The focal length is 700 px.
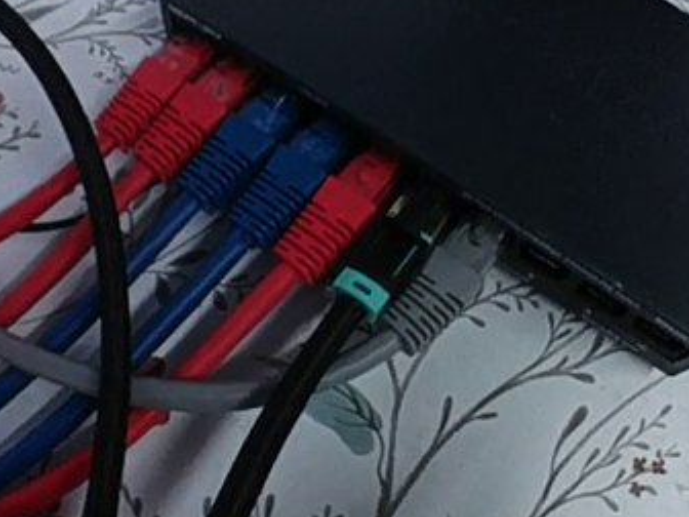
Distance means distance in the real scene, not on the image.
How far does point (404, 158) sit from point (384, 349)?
0.139 ft

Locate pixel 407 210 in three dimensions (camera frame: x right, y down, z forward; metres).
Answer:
(0.014, -0.011, 0.152)

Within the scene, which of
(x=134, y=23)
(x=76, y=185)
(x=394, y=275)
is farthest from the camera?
(x=134, y=23)

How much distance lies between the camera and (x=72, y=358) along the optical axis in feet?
0.468

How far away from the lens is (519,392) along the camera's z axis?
0.158m

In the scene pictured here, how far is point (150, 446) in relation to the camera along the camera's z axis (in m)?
0.144

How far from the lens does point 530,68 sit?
164mm

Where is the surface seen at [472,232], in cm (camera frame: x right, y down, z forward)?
(2.9, -0.6, 15.5)

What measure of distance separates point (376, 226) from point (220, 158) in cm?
3.9

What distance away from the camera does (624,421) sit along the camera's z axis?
15.7cm

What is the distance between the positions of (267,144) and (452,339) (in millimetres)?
62

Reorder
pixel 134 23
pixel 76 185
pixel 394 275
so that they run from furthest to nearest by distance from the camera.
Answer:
pixel 134 23
pixel 76 185
pixel 394 275

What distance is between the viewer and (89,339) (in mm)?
151

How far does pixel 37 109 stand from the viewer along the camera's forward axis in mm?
176

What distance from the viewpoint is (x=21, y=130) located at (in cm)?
17.2

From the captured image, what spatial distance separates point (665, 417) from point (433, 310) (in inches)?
2.64

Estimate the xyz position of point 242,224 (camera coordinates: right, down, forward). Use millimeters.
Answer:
(-23, -7, 156)

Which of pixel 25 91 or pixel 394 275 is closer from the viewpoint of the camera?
pixel 394 275

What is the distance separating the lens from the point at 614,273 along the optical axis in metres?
0.142

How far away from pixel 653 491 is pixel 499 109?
9.9 centimetres

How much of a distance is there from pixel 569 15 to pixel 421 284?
0.087m

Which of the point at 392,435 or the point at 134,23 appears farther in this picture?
the point at 134,23
